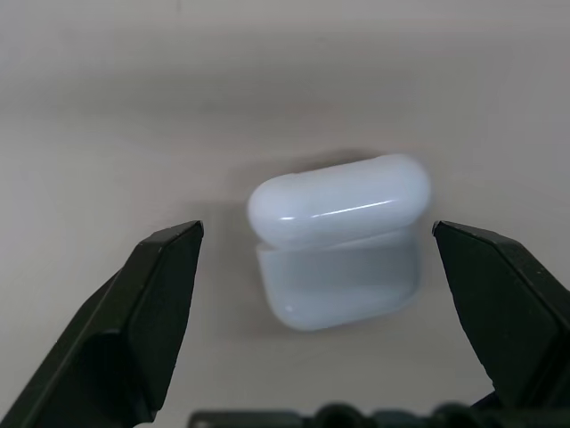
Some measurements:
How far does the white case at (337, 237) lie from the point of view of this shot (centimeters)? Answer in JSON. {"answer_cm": 9.9}
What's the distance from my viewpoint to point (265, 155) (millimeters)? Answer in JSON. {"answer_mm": 111}
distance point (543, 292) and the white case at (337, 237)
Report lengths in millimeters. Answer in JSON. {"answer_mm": 49}
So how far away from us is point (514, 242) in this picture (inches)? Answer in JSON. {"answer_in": 3.1}
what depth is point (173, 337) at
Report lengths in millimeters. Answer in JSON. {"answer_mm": 75}
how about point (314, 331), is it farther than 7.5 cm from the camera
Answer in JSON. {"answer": true}
